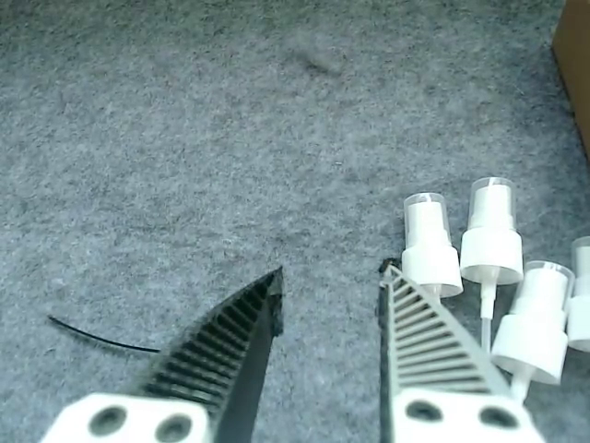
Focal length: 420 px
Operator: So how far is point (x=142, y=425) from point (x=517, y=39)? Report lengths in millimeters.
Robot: 247 millimeters
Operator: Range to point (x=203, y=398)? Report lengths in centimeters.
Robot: 8.1 centimeters
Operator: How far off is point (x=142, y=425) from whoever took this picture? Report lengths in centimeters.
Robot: 7.0 centimeters
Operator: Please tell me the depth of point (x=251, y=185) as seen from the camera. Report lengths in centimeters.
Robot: 21.4 centimeters
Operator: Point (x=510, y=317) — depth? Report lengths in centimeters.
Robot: 15.6 centimeters
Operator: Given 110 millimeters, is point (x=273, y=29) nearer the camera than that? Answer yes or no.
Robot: No
